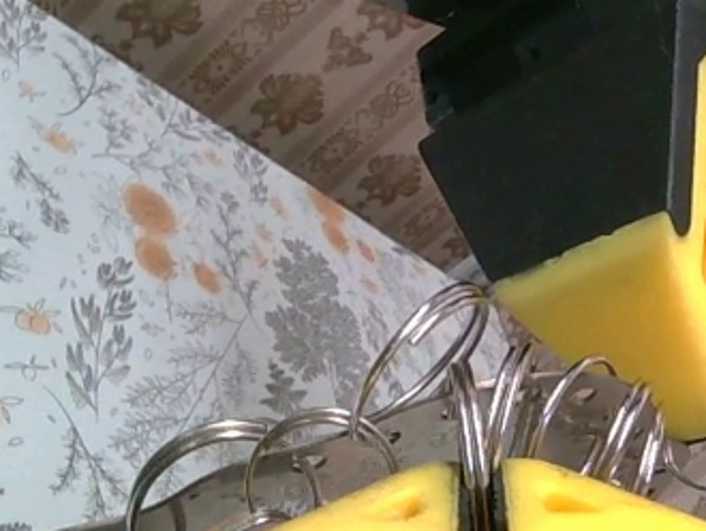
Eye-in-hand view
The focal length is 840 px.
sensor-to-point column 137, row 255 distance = 510 mm.
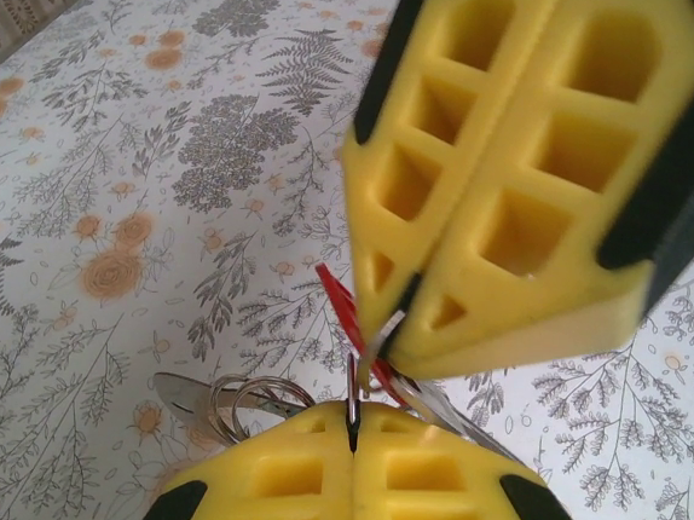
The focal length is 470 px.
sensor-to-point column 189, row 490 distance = 62 mm.
